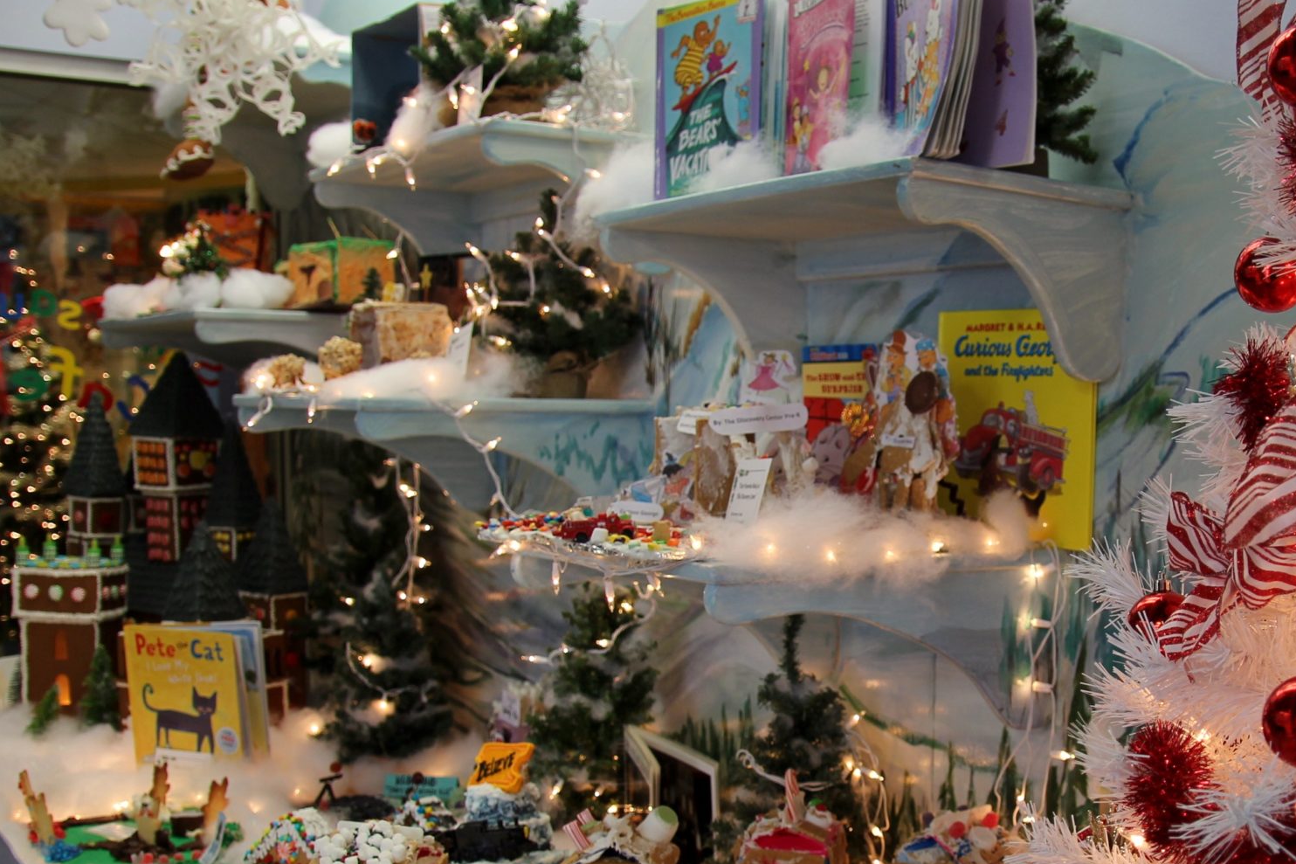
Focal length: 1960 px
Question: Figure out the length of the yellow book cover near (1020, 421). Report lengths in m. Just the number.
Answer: 0.25

